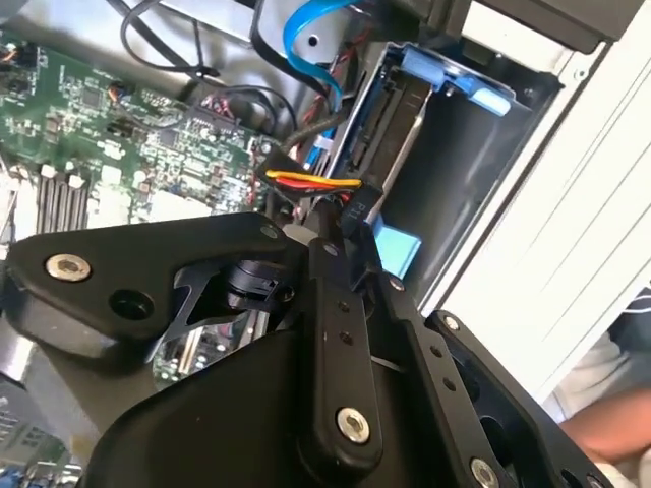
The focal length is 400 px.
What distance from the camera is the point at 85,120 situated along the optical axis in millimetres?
301

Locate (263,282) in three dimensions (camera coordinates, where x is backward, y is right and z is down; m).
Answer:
(-0.105, -0.016, 0.010)

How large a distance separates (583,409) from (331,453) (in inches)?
33.53

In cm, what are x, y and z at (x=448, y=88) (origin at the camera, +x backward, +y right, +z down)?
(-19.3, 6.0, -7.4)

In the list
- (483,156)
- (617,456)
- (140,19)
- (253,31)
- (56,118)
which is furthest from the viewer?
(617,456)

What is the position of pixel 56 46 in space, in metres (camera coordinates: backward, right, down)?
(-0.288, -0.194, -0.143)

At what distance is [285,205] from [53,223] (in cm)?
21.4

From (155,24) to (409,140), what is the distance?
21.8 cm

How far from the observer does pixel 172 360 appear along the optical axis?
40.0cm

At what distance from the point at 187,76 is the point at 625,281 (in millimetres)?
452

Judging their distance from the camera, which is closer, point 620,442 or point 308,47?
point 308,47

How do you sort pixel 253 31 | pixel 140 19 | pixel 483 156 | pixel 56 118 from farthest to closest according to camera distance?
pixel 56 118
pixel 140 19
pixel 483 156
pixel 253 31

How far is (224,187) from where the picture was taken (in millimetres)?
326

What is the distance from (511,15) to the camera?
0.14 m

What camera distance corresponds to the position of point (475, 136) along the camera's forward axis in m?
0.22

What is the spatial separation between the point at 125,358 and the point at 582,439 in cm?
85.4

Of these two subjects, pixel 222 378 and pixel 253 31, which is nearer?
pixel 222 378

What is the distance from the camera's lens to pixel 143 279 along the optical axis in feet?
0.24

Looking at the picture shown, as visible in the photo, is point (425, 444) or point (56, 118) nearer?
point (425, 444)

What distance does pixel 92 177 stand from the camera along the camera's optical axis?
0.32 metres

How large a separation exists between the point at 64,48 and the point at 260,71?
0.467 feet

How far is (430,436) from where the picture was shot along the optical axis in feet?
0.23

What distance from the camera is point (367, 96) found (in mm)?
173
